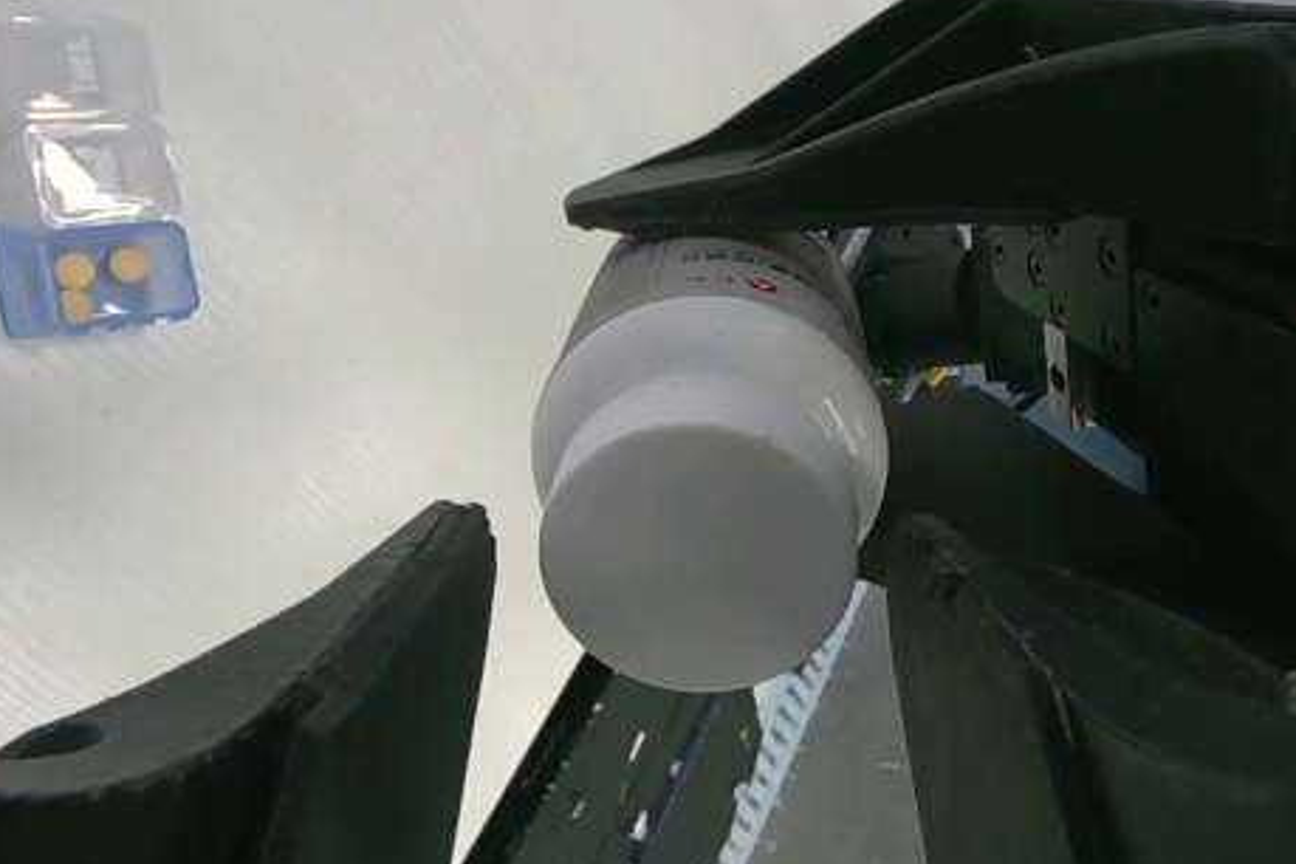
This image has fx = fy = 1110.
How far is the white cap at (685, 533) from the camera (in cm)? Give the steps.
Physical size ≈ 3.8 cm
Opposite edges: (540, 533), (856, 533)
Apparent size = 856 - 540 = 316 px
Distance = focal length × physical size / apparent size = 1110 × 3.8 / 316 = 13.3 cm
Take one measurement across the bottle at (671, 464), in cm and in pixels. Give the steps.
Physical size ≈ 4.8 cm
Opposite edges: (535, 467), (885, 460)
Apparent size = √((885 - 535)² + (467 - 460)²) = 350 px
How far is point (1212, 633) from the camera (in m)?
0.147
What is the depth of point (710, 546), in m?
0.133
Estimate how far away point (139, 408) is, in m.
0.328
